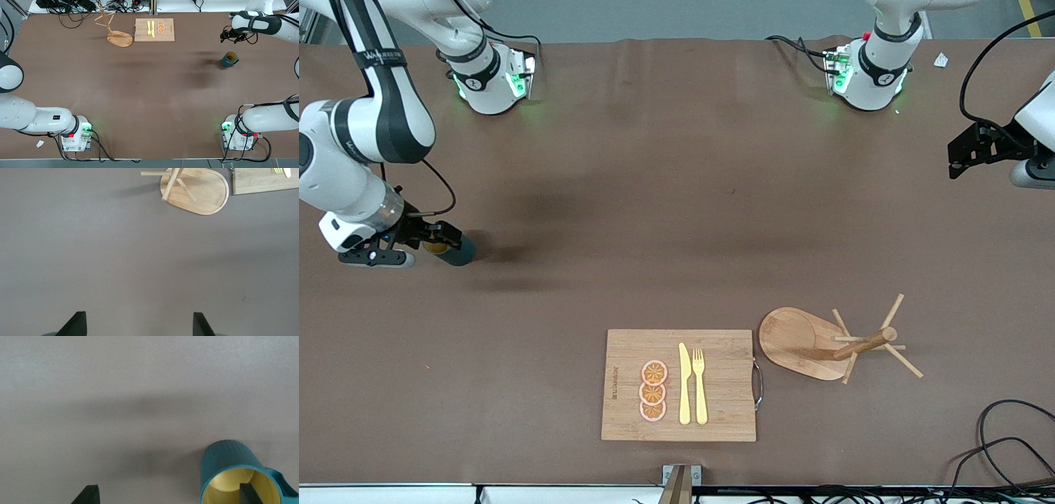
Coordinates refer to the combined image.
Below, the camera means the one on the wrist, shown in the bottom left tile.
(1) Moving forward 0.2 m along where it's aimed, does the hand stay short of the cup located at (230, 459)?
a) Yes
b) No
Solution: b
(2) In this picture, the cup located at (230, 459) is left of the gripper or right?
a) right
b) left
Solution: a
